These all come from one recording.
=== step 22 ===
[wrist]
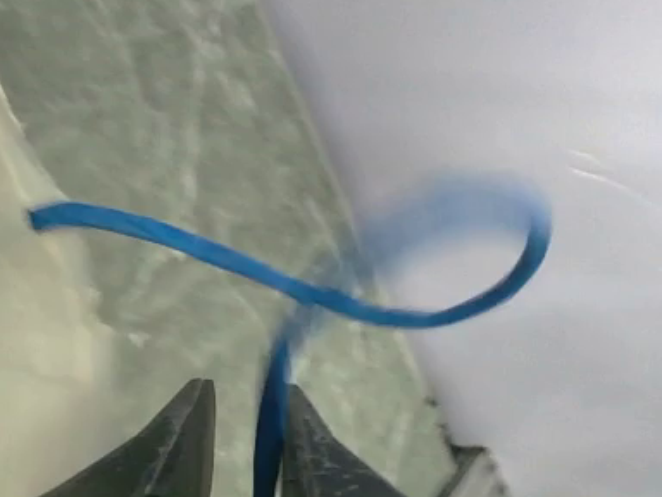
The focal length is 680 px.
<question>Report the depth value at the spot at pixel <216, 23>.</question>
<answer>about 56.4 cm</answer>
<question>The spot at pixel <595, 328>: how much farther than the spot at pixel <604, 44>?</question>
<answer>about 8.2 cm</answer>
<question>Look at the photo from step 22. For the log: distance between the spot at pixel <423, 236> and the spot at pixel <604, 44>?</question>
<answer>about 22.4 cm</answer>
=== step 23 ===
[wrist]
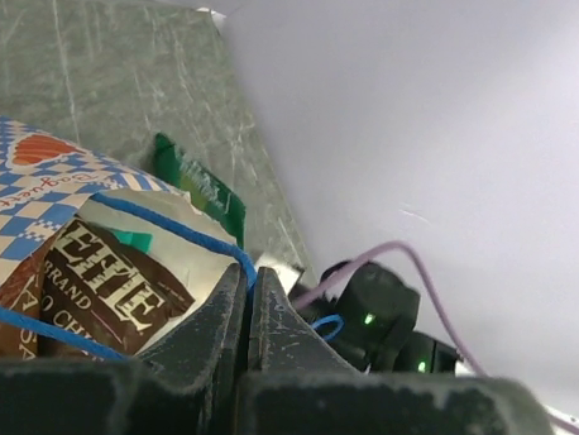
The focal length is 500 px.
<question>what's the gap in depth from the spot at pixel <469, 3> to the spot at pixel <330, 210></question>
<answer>about 21.1 cm</answer>
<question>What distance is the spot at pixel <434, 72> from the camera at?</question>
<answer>about 78.0 cm</answer>
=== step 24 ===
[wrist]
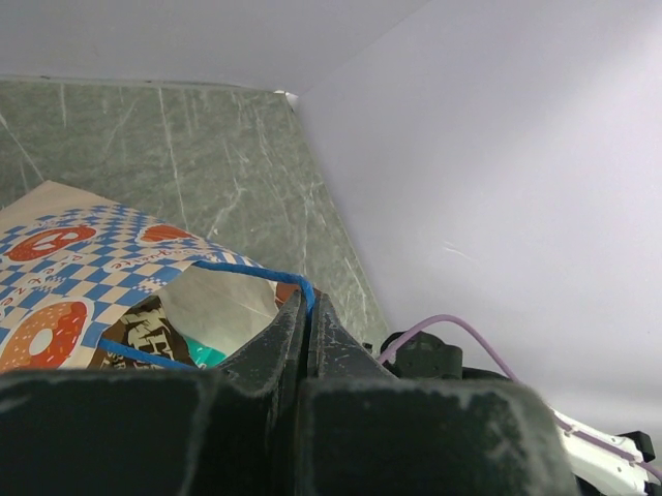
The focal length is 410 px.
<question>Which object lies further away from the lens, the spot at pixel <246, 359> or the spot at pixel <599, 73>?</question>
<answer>the spot at pixel <599, 73></answer>
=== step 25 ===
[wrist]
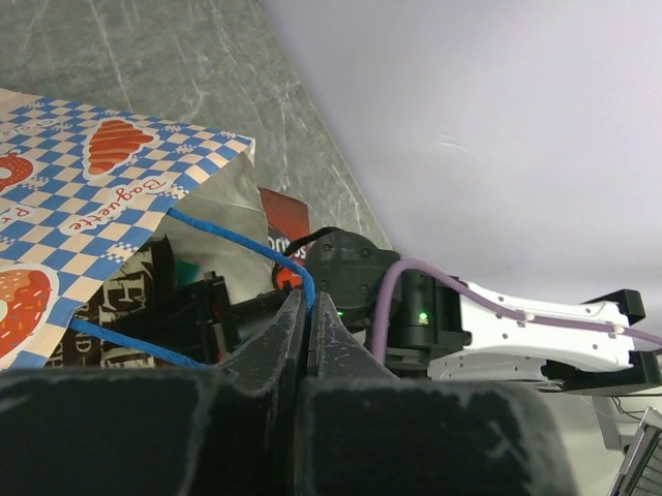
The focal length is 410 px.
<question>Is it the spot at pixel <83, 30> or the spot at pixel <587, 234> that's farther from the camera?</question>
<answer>the spot at pixel <587, 234></answer>
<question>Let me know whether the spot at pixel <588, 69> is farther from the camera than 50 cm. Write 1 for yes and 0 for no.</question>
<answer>1</answer>
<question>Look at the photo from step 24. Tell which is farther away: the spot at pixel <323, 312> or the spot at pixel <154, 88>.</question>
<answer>the spot at pixel <154, 88></answer>
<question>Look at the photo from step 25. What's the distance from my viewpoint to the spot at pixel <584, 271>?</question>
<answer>about 76.1 cm</answer>
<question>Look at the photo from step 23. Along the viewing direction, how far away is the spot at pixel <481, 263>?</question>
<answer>about 83.6 cm</answer>
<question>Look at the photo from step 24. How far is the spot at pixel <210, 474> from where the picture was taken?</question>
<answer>about 4.1 cm</answer>
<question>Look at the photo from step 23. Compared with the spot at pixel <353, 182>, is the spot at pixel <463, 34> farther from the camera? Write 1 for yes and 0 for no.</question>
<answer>0</answer>
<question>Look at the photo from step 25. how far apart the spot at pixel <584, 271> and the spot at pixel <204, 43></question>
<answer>about 79.5 cm</answer>
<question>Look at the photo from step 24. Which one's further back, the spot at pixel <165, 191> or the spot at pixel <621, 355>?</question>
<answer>the spot at pixel <621, 355></answer>
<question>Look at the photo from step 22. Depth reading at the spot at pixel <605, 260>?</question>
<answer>about 57.3 cm</answer>
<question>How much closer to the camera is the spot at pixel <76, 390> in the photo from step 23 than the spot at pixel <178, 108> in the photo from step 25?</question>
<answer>55.8 cm</answer>
